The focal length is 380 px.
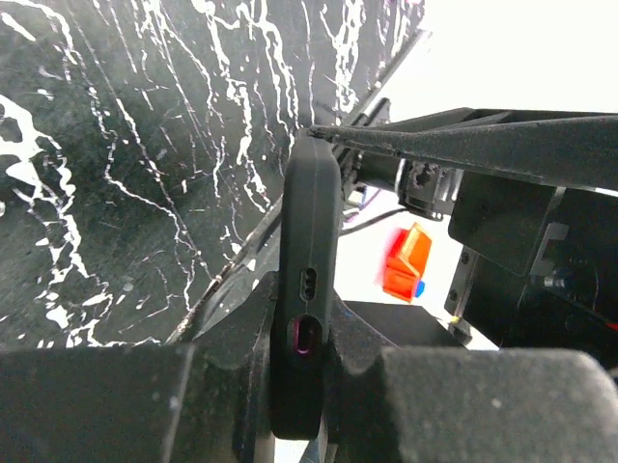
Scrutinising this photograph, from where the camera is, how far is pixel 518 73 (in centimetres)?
58.9

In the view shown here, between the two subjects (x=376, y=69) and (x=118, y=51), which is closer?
(x=118, y=51)

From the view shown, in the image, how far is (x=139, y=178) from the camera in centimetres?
20.5

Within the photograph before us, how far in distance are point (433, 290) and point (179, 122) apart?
0.923 metres

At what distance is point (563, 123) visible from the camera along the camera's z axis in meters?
0.105

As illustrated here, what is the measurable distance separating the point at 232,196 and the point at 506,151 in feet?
0.672

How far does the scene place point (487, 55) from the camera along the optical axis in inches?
23.41

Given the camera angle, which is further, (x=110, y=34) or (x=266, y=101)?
(x=266, y=101)

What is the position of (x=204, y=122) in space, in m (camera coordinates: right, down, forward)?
(-0.061, -0.070, 0.235)

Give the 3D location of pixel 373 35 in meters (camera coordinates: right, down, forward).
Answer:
(0.079, -0.222, 0.418)

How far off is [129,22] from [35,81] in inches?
2.06

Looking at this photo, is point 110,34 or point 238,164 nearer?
point 110,34

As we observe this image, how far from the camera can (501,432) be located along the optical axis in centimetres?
2.9

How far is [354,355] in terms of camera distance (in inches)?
2.76

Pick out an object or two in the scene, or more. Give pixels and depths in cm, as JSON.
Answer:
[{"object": "phone case", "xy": [311, 222], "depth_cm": 7.8}]

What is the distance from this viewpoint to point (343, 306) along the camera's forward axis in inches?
4.11

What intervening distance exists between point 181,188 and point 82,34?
0.320 ft

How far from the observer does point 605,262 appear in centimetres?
13.3
